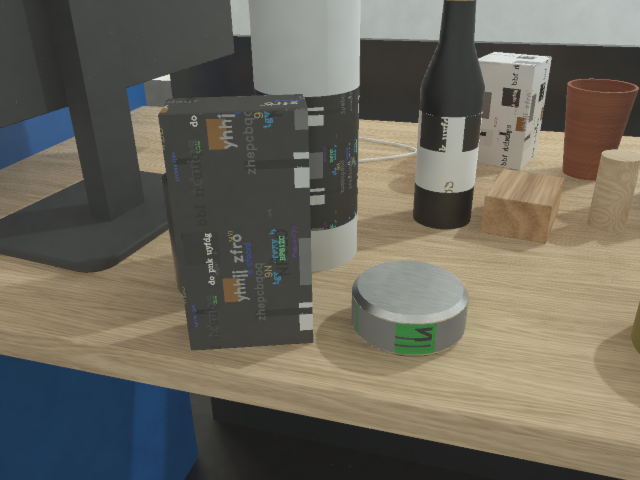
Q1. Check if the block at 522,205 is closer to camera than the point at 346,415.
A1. no

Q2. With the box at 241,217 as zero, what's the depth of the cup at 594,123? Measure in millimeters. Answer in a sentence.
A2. Relative to the camera, the cup at 594,123 is deeper than the box at 241,217 by 296 mm.

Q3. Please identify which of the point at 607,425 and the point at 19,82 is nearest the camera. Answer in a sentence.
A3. From the camera's viewpoint, the closer of the point at 607,425 and the point at 19,82 is the point at 607,425.

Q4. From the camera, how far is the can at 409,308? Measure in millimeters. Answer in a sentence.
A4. Relative to the camera, the can at 409,308 sits at a depth of 407 mm.

